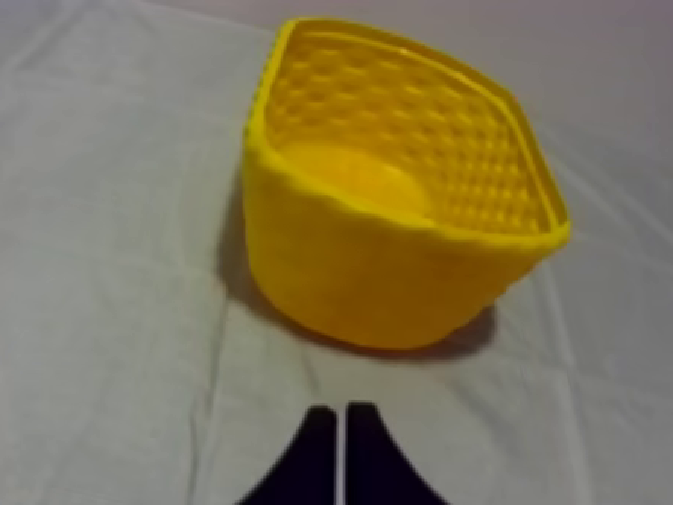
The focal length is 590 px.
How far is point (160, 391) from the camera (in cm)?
28.1
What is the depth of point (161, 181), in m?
0.380
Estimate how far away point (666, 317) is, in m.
0.472
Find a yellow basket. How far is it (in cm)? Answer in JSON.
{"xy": [403, 189], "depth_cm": 45.6}
